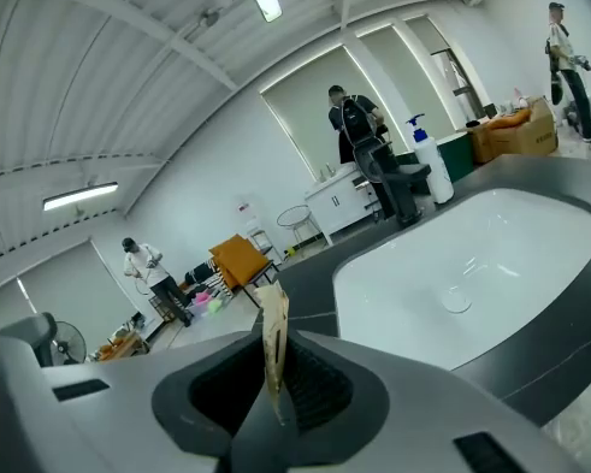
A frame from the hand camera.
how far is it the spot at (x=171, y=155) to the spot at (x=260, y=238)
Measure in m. approx 2.277 m
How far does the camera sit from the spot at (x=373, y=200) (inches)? Close to 90.8 in.
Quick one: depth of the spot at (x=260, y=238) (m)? 2.749 m, roughly.
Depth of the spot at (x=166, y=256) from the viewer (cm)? I'd estimate 354.9 cm.
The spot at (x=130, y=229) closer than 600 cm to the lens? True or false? True.
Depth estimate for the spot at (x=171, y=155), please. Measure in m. 2.691 m.
